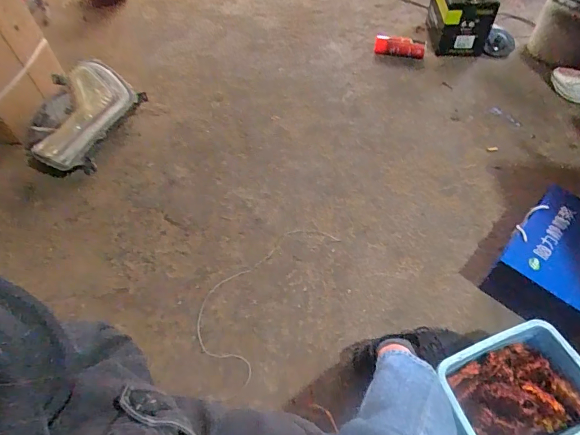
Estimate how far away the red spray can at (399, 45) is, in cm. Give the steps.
Edge pixels: (374, 43), (425, 50)
Real span ≈ 21.8 cm
Apparent span = sqrt((425 - 374)^2 + (50 - 43)^2) = 51 px
Focal length ≈ 380 px
Depth = focal length * real span / apparent span = 380 * 21.8 / 51 = 162.4 cm
